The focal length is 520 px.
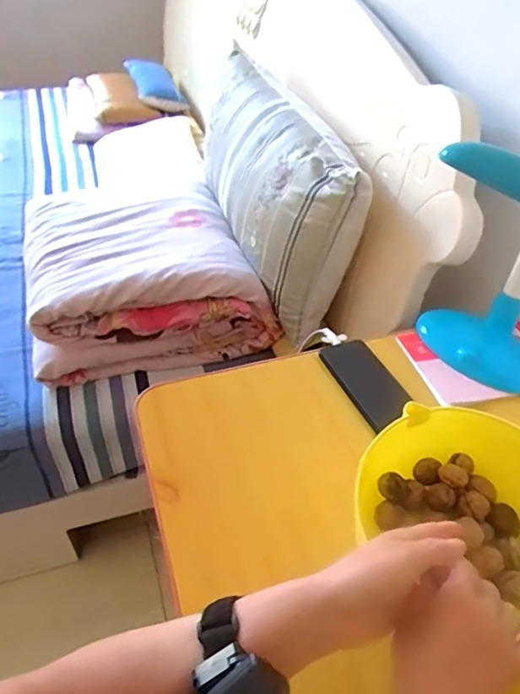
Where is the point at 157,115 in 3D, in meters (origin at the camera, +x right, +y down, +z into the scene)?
(-0.332, -0.751, 1.683)

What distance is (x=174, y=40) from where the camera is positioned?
2.214m

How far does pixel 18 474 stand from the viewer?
0.972 meters

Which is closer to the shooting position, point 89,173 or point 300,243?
point 300,243

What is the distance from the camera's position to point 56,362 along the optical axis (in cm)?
93.1

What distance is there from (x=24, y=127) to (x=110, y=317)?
1121mm

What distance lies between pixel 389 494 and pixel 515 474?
14.0 cm

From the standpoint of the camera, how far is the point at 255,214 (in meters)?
0.928

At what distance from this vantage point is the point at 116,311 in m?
0.900

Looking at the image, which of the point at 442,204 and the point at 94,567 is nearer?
the point at 442,204

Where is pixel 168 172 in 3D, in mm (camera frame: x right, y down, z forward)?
(-283, -538, 1602)

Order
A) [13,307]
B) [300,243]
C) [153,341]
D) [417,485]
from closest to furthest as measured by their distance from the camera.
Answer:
[417,485] → [300,243] → [153,341] → [13,307]

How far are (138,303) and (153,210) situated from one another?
25.0cm

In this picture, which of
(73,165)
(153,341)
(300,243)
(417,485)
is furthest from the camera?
(73,165)

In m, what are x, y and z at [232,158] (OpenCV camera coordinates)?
(-0.056, -0.382, 1.051)

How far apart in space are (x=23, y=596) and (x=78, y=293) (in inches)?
30.82

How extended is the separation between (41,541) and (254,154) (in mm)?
915

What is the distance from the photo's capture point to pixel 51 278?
3.024 feet

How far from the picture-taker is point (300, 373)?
0.743m

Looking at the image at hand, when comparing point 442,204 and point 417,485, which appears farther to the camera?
point 442,204

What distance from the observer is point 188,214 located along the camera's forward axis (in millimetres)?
1051

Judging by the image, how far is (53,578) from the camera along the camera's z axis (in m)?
1.213

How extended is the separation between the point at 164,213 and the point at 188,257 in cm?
17.3
